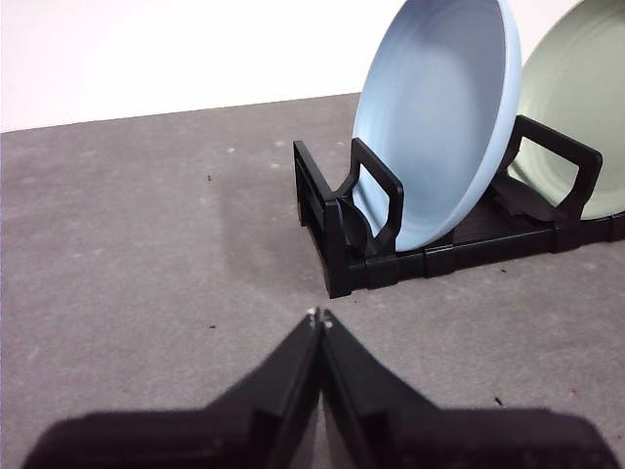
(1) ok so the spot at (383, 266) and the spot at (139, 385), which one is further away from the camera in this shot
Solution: The spot at (383, 266).
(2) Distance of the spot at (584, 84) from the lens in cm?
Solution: About 40 cm.
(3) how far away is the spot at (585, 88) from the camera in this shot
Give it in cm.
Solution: About 40 cm.
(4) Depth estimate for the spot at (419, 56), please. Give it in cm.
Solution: About 36 cm.
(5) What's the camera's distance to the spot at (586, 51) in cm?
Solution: About 40 cm.
